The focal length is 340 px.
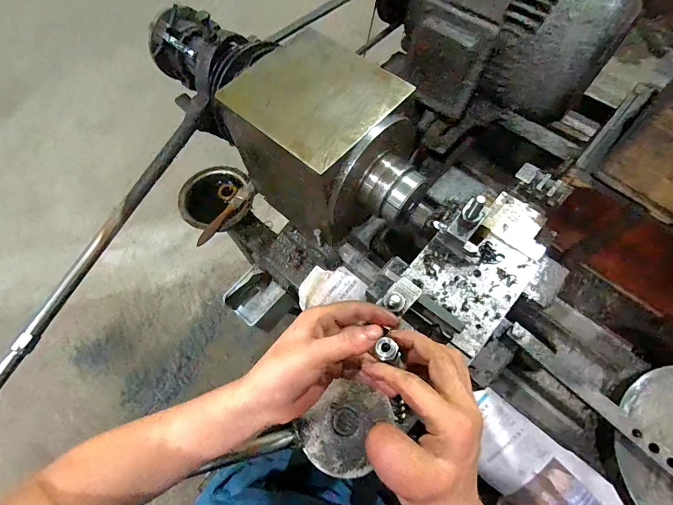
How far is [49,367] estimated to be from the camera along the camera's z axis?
125.2 centimetres

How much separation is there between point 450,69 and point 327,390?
1.619 feet

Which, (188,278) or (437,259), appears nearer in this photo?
(437,259)

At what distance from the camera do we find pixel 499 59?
52.4 cm

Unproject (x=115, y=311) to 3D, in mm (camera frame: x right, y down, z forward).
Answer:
(-883, 238, 1377)

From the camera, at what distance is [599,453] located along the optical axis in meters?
0.384

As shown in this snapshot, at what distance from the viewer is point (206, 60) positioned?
18.39 inches

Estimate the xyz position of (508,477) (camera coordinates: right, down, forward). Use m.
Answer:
(0.231, 0.302, 0.463)

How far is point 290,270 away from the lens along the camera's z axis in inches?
25.06

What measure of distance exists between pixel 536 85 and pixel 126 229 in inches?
57.10

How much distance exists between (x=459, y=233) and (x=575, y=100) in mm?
403

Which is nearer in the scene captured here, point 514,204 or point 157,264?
point 514,204

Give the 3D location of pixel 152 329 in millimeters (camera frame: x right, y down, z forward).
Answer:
(-709, 295, 1325)

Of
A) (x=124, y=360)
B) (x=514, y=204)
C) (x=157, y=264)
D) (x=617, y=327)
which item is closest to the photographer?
(x=514, y=204)

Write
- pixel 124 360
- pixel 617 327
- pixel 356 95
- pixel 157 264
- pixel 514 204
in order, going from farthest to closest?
pixel 157 264 > pixel 124 360 > pixel 617 327 > pixel 514 204 > pixel 356 95

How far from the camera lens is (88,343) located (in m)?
1.324

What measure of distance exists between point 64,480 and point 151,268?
1306 mm

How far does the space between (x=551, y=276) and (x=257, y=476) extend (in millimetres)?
473

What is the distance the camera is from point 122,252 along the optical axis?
1.382m

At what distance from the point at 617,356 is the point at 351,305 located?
36.3cm

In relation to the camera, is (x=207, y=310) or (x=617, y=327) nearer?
(x=617, y=327)

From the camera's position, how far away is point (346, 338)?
10.40 inches

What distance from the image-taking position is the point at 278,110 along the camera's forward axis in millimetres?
377
